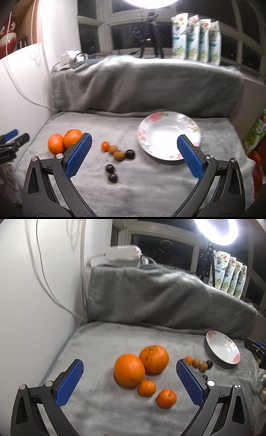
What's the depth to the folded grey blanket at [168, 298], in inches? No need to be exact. 13 inches
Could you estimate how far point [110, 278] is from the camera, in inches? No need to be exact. 13 inches
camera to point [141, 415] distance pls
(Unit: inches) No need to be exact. 6 inches
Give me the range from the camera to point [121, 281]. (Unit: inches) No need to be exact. 13 inches
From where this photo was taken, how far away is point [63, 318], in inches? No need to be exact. 11 inches
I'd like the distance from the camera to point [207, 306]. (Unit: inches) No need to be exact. 13 inches
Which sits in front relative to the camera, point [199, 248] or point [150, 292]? point [150, 292]
